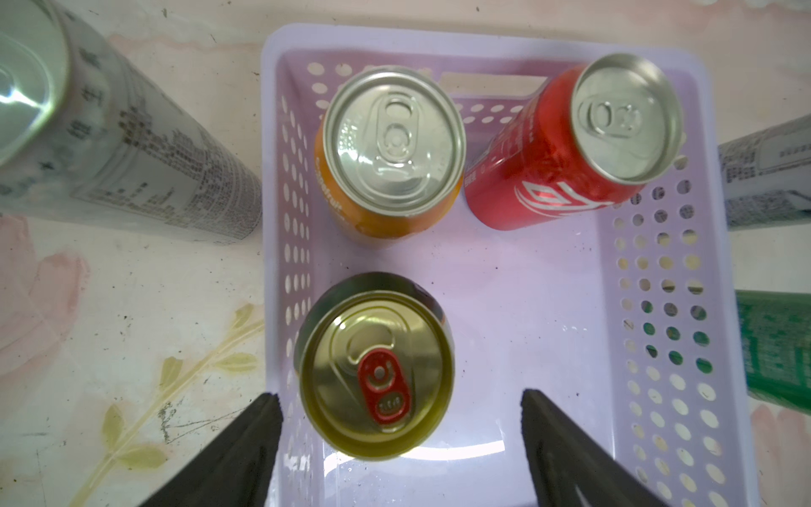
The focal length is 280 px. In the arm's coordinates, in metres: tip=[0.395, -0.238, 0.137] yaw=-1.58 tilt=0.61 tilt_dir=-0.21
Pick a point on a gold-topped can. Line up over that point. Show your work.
Gold-topped can: at (377, 364)
Spot straight below the gripper: (398, 401)
Offset right in the picture: about -0.007 m
Offset up in the picture: about 0.012 m
Picture right, in the arm's axes = (cos(yaw), sin(yaw)) = (cos(-1.58), sin(-1.58)) = (-0.009, -1.000)
Picture up, in the arm's axes = (-sin(yaw), cos(yaw)) = (1.000, -0.009)
Move = offset right * picture right + offset up * picture up = -0.007 * (-0.009, -1.000) + 0.012 * (1.000, -0.009) = (0.012, 0.007) m
New position = tip + move = (0.395, -0.238) + (0.012, 0.007) = (0.407, -0.231) m
Length of the move = sqrt(0.012^2 + 0.007^2) = 0.014 m
Lined up before the move (within 0.02 m)? 0.014 < 0.02, so yes
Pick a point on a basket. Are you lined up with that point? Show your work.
Basket: at (658, 263)
Spot straight below the gripper: (398, 401)
Offset right in the picture: about 0.191 m
Offset up in the picture: about 0.052 m
Picture right, in the arm's axes = (cos(yaw), sin(yaw)) = (cos(-1.58), sin(-1.58)) = (-0.009, -1.000)
Picture up, in the arm's axes = (-sin(yaw), cos(yaw)) = (1.000, -0.009)
Move = offset right * picture right + offset up * picture up = 0.191 * (-0.009, -1.000) + 0.052 * (1.000, -0.009) = (0.050, -0.191) m
New position = tip + move = (0.395, -0.238) + (0.050, -0.191) = (0.445, -0.429) m
Length of the move = sqrt(0.050^2 + (-0.191)^2) = 0.197 m
Lined up (within 0.02 m)? 0.197 >= 0.02, so no
